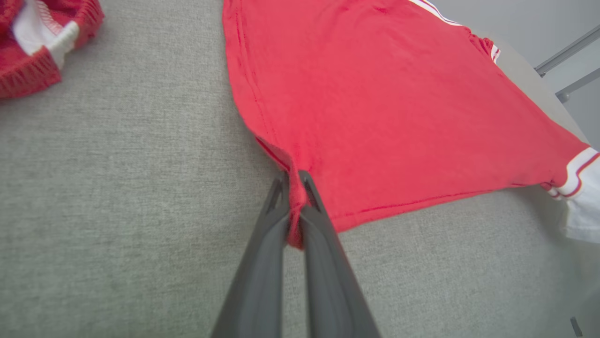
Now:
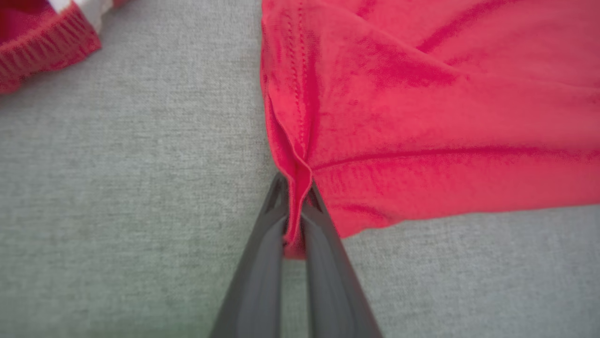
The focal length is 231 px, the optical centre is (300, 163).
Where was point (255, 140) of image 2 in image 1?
[191, 157]
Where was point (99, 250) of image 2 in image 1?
[52, 245]
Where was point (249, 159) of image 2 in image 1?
[186, 171]
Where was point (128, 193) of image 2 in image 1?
[81, 198]
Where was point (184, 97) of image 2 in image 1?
[133, 124]
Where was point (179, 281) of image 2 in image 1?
[123, 268]
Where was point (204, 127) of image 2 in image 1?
[150, 147]
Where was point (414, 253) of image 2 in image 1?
hidden
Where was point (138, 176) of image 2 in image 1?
[91, 185]
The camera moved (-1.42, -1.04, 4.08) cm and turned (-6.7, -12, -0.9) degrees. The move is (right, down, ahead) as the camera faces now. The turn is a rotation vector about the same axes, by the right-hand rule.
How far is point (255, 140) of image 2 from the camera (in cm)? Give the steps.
In image 1: (191, 157)
Lens distortion: small
Without the rotation = (191, 157) rotated by (6.7, 12, 0.9) degrees = (245, 130)
Parallax in x = 245 − 255 = -10 px
Pixels from centre = 245 − 300 = -55 px
Depth = (focal length × move right − pixels from centre × move ahead) ÷ parallax = (231 × (-1.42) − (-55) × 4.08) ÷ (-10) = (-328.02 − (-224.4)) ÷ (-10) = -103.62 ÷ (-10) = 10.4 cm
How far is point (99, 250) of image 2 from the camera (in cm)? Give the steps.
In image 1: (52, 245)
Lens distortion: too large to triangulate
Estimated depth ≈ 8.7 cm
